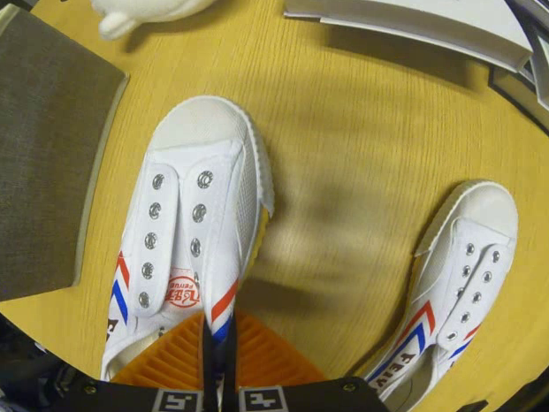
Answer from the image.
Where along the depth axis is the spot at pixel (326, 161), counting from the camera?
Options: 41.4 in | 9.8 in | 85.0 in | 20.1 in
9.8 in
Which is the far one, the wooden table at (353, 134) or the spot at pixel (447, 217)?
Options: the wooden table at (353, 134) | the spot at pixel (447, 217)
the wooden table at (353, 134)
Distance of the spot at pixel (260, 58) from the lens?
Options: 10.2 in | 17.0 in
10.2 in
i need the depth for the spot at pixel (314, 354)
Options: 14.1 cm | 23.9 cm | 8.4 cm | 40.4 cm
23.9 cm
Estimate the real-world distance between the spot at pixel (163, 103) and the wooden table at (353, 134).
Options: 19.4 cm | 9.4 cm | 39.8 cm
19.4 cm
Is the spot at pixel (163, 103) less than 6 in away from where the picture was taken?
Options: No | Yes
No
